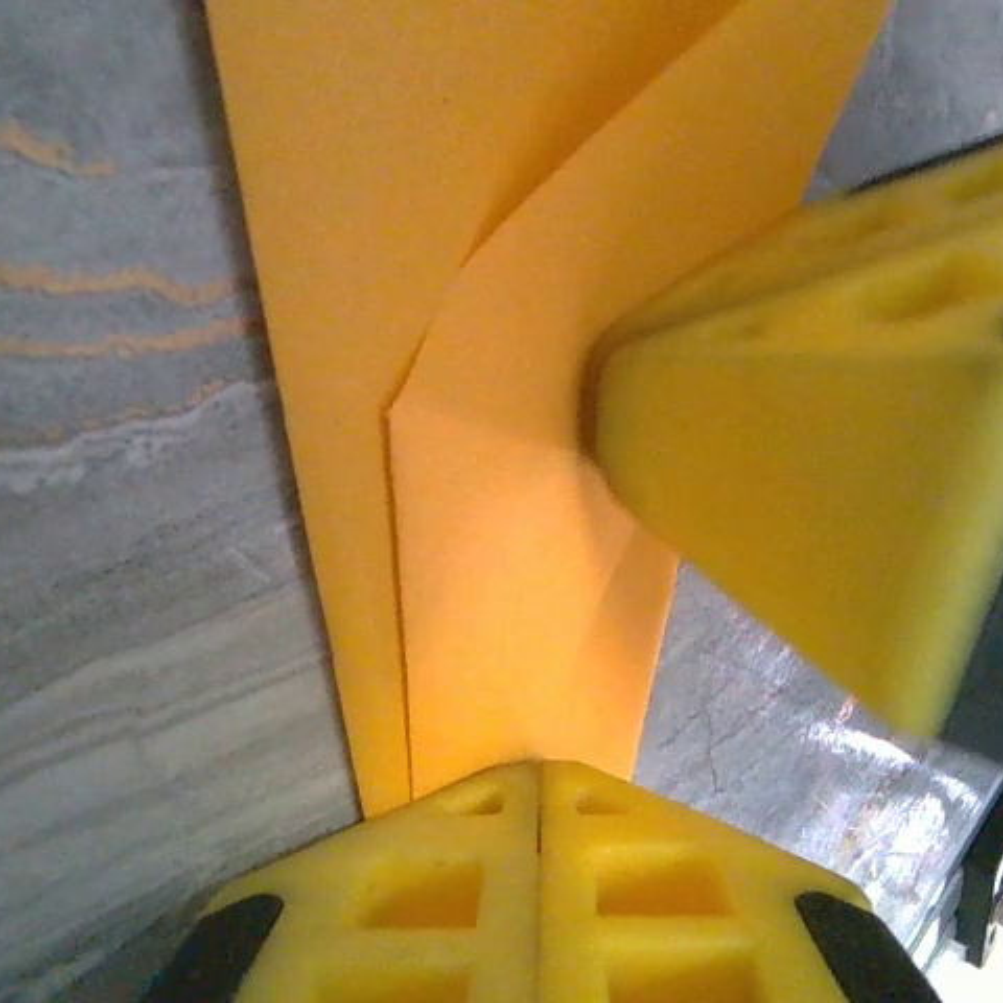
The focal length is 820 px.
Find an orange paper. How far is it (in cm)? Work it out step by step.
Position in the image: (535, 586)
Opposite edges: (446, 783), (692, 47)
Size in pixels = √((692 - 446)² + (783 - 47)²) = 776 px
Actual size ≈ 7.6 cm
Depth = focal length · actual size / size in pixels = 820 · 7.6 / 776 = 8.0 cm
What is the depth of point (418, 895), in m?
0.072
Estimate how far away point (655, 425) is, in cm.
7.4
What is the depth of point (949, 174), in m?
0.084
